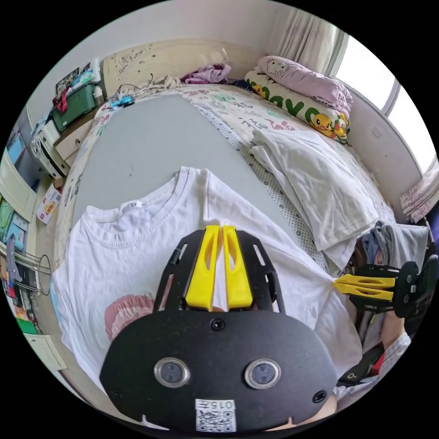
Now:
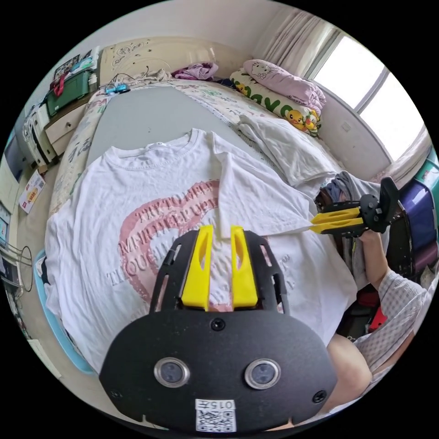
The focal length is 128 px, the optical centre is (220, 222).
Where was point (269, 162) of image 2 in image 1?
[291, 211]
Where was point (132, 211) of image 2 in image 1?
[111, 303]
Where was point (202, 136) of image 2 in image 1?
[194, 180]
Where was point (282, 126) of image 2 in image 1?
[311, 146]
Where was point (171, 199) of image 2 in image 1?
[145, 298]
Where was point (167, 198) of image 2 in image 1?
[140, 296]
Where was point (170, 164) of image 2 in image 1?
[144, 241]
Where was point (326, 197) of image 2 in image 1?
[360, 255]
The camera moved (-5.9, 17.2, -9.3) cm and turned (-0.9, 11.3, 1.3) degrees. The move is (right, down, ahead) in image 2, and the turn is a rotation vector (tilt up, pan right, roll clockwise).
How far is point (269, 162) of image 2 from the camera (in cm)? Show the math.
In image 1: (291, 211)
Lens distortion: too large to triangulate
Depth: about 38.1 cm
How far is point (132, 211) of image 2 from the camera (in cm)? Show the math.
In image 1: (111, 303)
Lens distortion: too large to triangulate
Depth: about 20.4 cm
